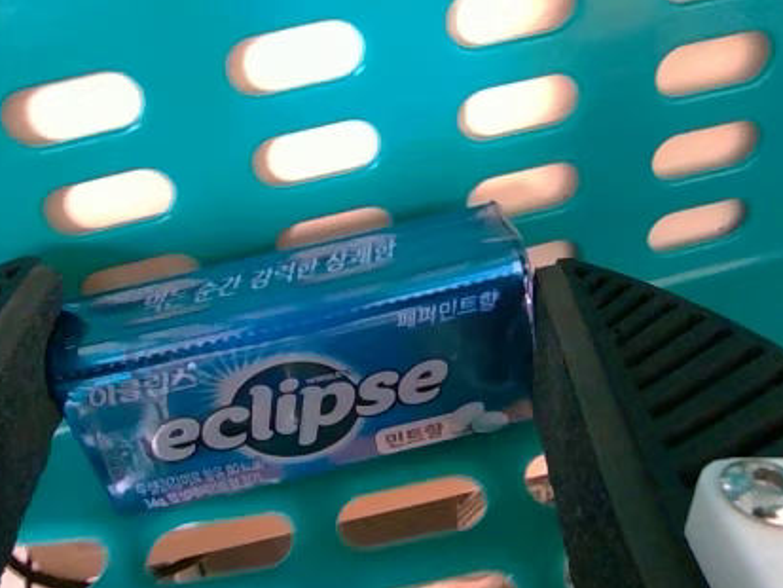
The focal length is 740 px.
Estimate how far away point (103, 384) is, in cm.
11.1
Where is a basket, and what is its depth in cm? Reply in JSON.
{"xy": [636, 8], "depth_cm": 12.6}
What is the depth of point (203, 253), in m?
0.137
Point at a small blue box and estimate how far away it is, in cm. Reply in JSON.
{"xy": [272, 368], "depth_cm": 11.4}
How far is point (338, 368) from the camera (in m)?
0.115
